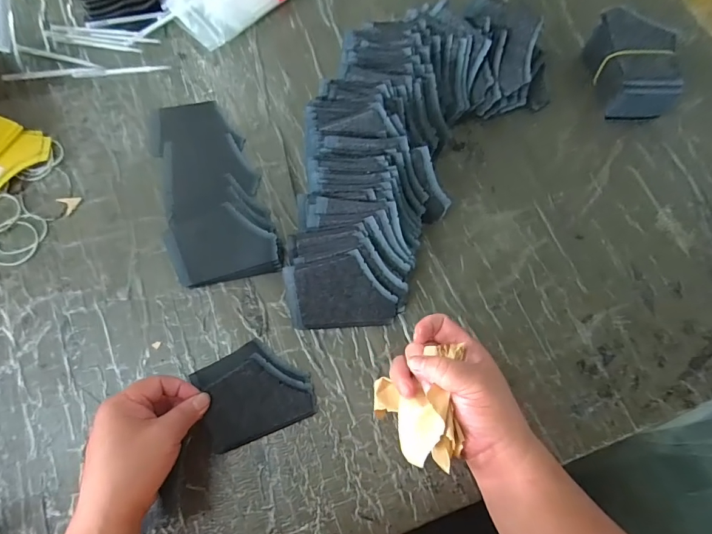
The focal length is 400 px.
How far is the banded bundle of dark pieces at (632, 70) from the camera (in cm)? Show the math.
Opposite edges: (622, 6), (622, 120)
Real size ≈ 12.8 cm
Size in pixels = 120 - 6 = 114 px
Depth = focal length * real size / size in pixels = 400 * 12.8 / 114 = 44.9 cm
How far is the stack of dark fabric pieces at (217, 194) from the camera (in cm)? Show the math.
Opposite edges: (196, 103), (231, 280)
Real size ≈ 19.8 cm
Size in pixels = sqrt((231 - 196)^2 + (280 - 103)^2) = 180 px
Depth = focal length * real size / size in pixels = 400 * 19.8 / 180 = 44.0 cm
